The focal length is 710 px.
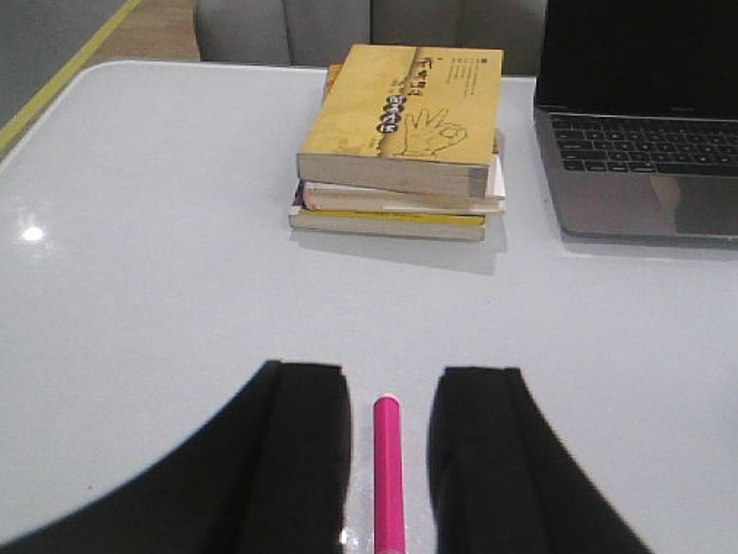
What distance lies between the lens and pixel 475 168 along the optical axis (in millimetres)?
515

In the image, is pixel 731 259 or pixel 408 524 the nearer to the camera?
pixel 408 524

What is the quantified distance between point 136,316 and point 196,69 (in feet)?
1.292

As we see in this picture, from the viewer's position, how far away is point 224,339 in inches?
18.68

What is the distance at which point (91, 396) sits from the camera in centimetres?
43.8

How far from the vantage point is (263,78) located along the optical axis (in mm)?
775

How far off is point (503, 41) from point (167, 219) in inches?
23.41

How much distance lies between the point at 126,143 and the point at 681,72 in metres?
0.532

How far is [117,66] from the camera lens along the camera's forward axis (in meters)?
0.789

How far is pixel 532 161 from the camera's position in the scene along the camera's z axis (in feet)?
2.135

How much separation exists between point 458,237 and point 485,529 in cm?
48.3

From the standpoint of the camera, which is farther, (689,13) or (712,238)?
(689,13)

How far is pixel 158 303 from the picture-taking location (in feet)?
1.643

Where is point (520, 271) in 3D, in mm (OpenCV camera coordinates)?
(113, -4, 529)

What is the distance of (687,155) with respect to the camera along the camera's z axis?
25.20 inches

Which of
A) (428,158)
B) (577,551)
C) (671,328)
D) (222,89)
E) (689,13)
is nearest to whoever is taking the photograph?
(577,551)

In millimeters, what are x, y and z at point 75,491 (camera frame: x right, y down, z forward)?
(-154, 112, 390)

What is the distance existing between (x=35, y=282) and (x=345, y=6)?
66.8 cm

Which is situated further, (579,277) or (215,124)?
(215,124)

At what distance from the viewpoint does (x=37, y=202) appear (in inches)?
23.31

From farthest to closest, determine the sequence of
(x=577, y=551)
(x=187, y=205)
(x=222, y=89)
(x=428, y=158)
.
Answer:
(x=222, y=89), (x=187, y=205), (x=428, y=158), (x=577, y=551)

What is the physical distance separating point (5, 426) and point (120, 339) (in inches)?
3.23

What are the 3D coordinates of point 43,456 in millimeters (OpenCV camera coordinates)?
(-178, 98, 407)
